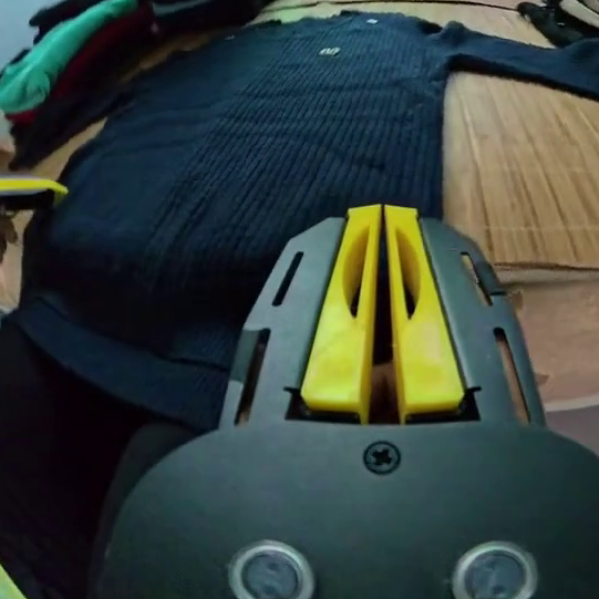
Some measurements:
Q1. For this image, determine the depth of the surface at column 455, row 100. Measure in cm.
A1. around 23.2cm

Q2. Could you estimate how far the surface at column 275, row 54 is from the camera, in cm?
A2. around 36.1cm

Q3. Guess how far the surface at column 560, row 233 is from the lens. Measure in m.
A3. around 0.145m

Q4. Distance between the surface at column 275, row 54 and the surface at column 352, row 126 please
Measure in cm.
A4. around 25.3cm

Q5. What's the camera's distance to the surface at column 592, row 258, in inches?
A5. around 5.1in

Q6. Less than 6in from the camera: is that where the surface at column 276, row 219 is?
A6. no

